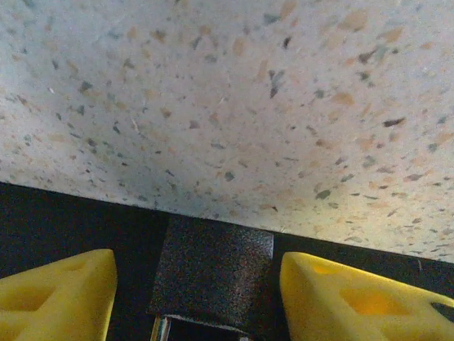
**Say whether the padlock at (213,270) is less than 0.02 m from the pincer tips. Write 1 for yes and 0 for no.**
1

